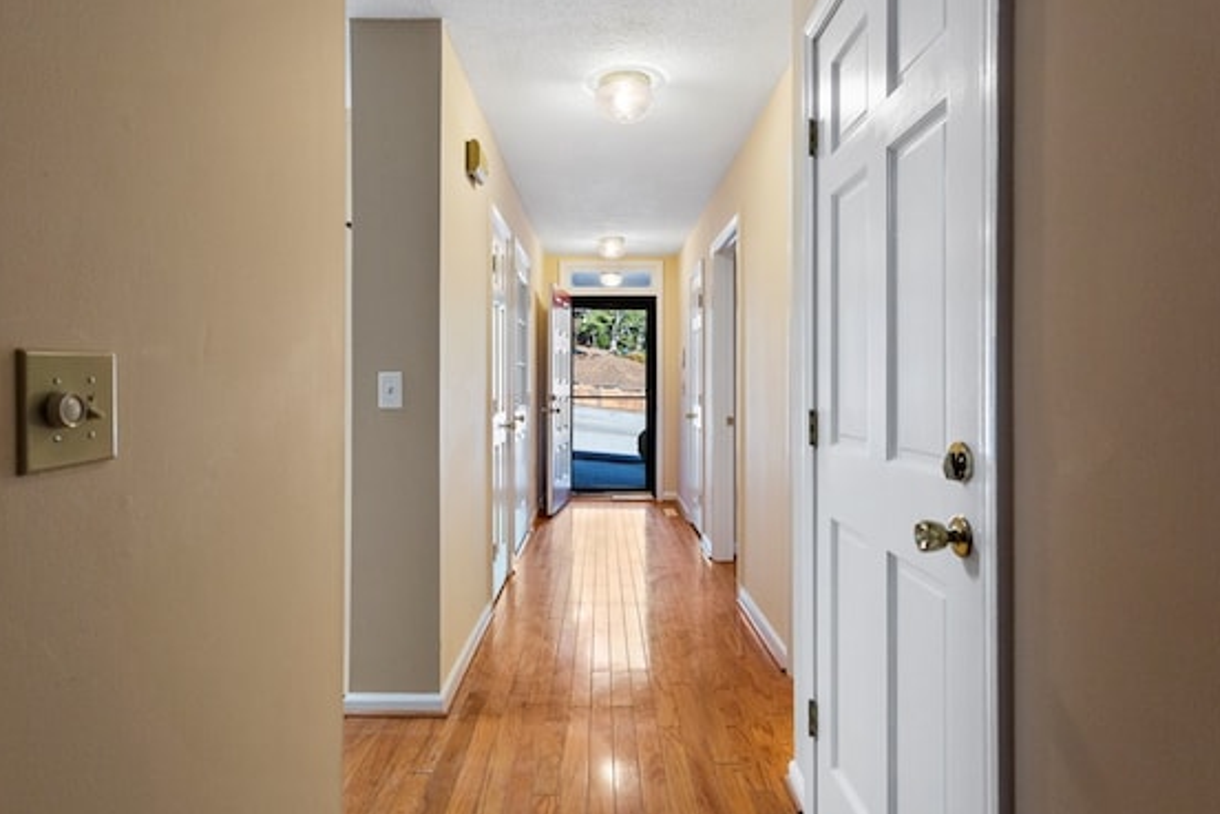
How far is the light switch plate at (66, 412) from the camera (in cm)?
68.0
